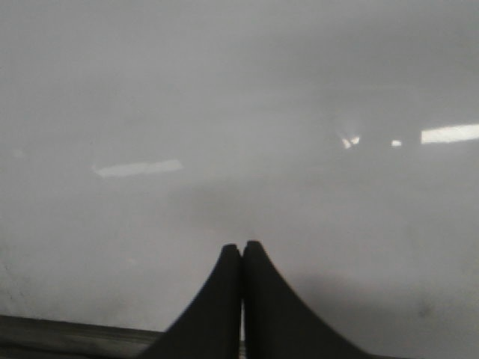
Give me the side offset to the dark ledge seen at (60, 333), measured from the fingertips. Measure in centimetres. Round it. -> Left: 13 cm
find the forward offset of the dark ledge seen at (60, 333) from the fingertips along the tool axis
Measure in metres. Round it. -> About 0.11 m
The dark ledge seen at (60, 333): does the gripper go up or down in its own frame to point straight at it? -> Down
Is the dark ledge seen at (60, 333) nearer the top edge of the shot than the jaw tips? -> No
